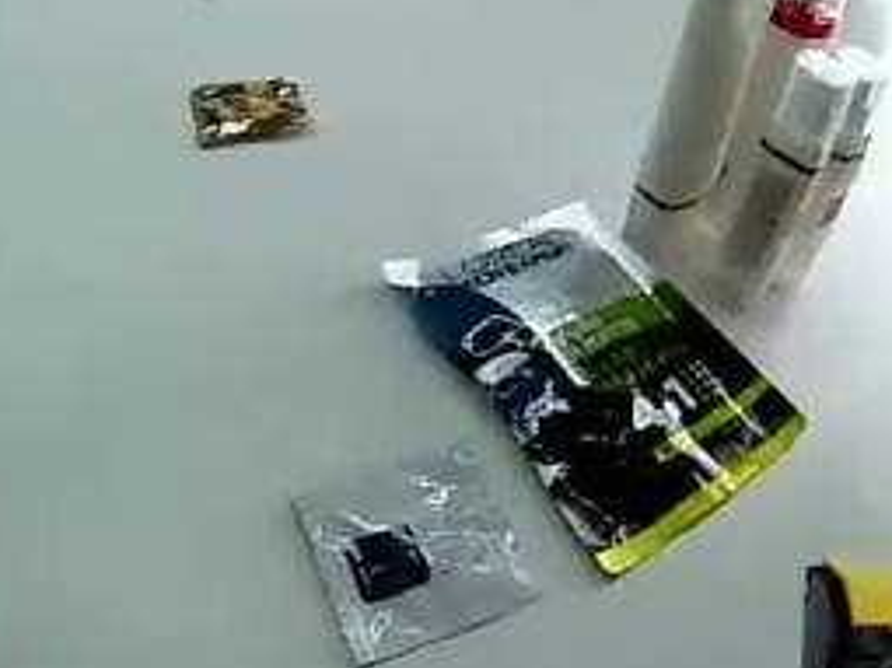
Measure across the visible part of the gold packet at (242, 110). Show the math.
Actual size ~ 6.5 cm
Edges: (193, 119), (303, 101)
Apparent size = sqrt((303 - 193)**2 + (119 - 101)**2) = 111 px
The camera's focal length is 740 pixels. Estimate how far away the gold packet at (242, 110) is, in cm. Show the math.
Distance = focal length * actual size / apparent size = 740 * 6.5 / 111 = 43.3 cm
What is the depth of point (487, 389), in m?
0.270
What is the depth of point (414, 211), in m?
0.354
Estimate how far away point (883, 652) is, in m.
0.066
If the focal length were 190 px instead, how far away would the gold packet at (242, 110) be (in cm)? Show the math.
Distance = focal length * actual size / apparent size = 190 * 6.5 / 111 = 11.1 cm
